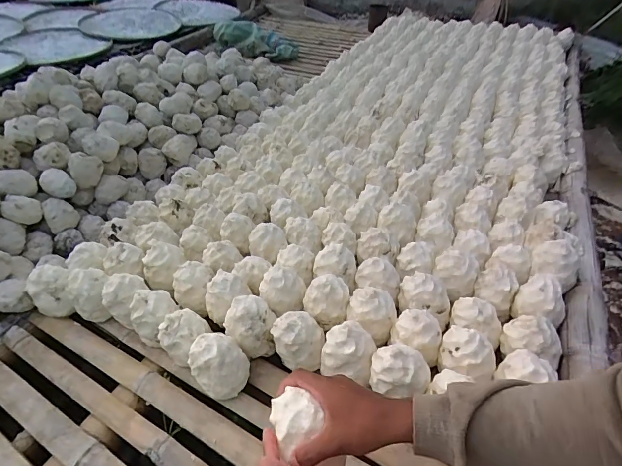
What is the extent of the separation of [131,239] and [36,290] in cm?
20.2

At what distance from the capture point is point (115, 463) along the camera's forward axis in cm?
54.9

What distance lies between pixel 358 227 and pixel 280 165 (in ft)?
1.096

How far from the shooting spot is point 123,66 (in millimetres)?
1156

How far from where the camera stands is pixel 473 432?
349mm

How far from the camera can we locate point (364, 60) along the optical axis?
6.146 ft

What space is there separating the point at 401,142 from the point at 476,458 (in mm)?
884

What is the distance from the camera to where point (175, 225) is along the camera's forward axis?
35.11 inches

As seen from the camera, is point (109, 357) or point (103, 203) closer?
point (109, 357)

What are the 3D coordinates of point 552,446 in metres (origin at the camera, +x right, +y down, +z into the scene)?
(0.218, 0.193, 0.331)

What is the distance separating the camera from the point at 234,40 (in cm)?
211.8

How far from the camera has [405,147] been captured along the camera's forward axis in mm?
1062

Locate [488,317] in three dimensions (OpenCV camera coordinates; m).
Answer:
(0.303, 0.144, 0.629)

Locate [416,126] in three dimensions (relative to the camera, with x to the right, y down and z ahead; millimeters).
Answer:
(340, -346, 1186)

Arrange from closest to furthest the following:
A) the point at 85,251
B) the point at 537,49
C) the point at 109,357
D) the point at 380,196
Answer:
the point at 109,357 < the point at 85,251 < the point at 380,196 < the point at 537,49

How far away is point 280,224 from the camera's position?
0.865 m

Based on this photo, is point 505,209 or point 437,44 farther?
point 437,44

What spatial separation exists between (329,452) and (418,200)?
26.14 inches

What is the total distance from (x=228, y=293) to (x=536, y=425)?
489 mm

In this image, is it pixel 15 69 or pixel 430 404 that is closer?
pixel 430 404

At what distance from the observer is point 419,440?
1.196ft

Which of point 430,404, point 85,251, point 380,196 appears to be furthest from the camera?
point 380,196

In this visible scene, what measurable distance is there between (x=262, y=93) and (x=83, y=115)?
60.9cm
